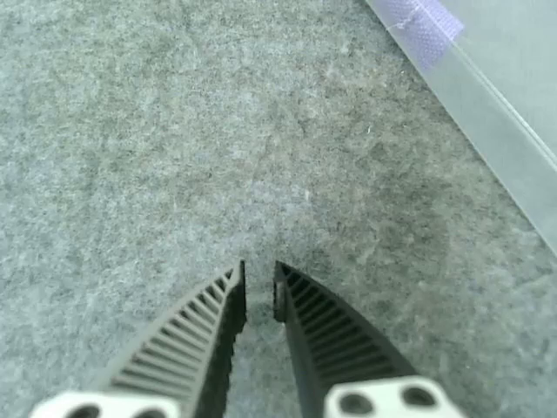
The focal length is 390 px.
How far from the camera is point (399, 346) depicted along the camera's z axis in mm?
148

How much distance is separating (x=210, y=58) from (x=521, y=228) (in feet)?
0.497

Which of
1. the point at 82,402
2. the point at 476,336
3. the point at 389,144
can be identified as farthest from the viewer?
the point at 389,144

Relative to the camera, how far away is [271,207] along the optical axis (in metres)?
0.161

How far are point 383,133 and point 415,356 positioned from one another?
0.091 meters

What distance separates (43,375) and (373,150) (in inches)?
6.10

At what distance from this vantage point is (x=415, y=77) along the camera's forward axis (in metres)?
0.178

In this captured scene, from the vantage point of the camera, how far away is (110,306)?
15.0 cm

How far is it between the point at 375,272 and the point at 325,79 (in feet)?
0.287

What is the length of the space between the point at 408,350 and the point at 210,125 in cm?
12.0

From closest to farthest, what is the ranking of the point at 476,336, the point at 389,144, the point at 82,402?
the point at 82,402, the point at 476,336, the point at 389,144

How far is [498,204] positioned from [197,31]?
0.500 ft

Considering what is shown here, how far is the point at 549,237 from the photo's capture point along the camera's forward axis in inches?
6.26

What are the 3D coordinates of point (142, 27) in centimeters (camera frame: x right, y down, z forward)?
(-6.2, -8.4, 18.2)

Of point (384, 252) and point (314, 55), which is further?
point (314, 55)

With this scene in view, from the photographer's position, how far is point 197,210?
16.0 centimetres

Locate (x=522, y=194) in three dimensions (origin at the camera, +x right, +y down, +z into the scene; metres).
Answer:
(0.102, -0.006, 0.164)

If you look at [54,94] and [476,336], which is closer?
[476,336]

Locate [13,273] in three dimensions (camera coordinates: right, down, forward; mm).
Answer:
(-102, 25, 153)

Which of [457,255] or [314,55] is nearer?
[457,255]

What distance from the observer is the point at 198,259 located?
155 mm

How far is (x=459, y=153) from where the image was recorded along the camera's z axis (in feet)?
0.553

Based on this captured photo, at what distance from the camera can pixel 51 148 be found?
166mm
